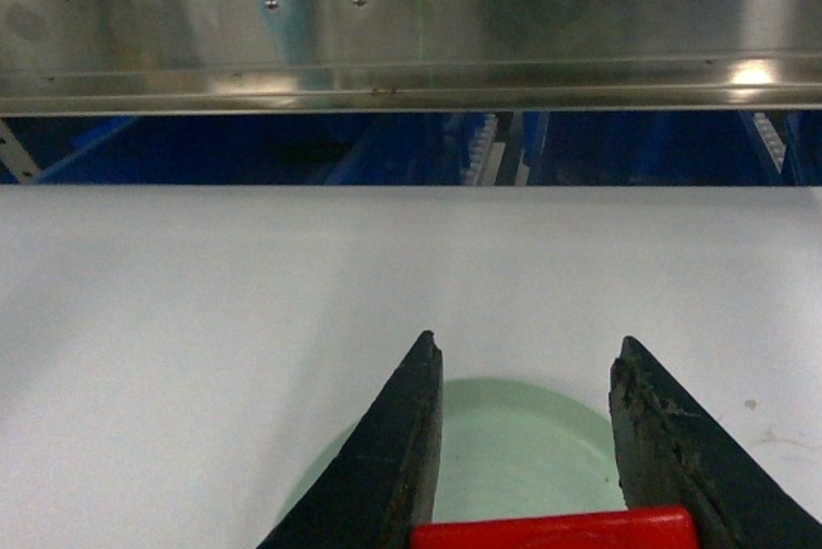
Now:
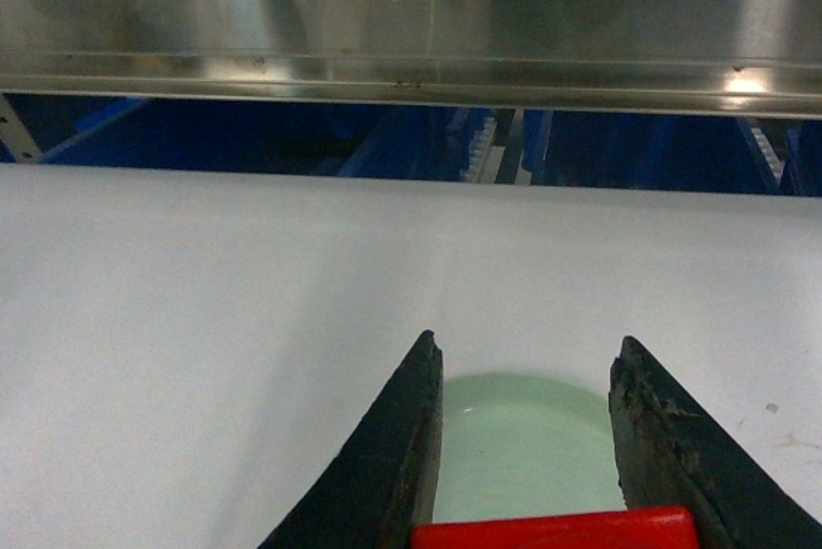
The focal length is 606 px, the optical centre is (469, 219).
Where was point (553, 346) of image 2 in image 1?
[533, 348]
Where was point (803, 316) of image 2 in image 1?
[785, 309]
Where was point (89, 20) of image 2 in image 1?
[69, 42]
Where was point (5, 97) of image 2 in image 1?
[2, 120]
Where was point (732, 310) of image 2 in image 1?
[714, 305]
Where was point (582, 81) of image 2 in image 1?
[555, 81]
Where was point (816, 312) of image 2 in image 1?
[799, 304]
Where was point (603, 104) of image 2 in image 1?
[577, 102]
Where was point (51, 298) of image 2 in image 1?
[48, 315]
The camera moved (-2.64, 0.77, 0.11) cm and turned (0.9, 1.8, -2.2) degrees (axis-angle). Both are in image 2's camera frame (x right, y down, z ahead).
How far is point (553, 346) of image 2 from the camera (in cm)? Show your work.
Same point in image 1: (533, 348)
Lens distortion: small
Without the rotation = (533, 348) rotated by (-0.9, -1.8, 2.2) degrees = (509, 360)
Parallax in x = 509 - 553 = -44 px
Pixels from centre = 509 - 469 = 40 px
Depth = (focal length * move right - pixels from centre * move ahead) / parallax = (606 * (-2.64) - 40 * 0.11) / (-44) = (-1599.84 - 4.4) / (-44) = -1604.24 / (-44) = 36.5 cm
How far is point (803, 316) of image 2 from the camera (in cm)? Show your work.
Same point in image 1: (785, 309)
Lens distortion: small
Without the rotation = (785, 309) rotated by (-0.9, -1.8, 2.2) degrees = (758, 329)
Parallax in x = 758 - 803 = -45 px
Pixels from centre = 758 - 469 = 289 px
Depth = (focal length * move right - pixels from centre * move ahead) / parallax = (606 * (-2.64) - 289 * 0.11) / (-45) = (-1599.84 - 31.79) / (-45) = -1631.63 / (-45) = 36.3 cm
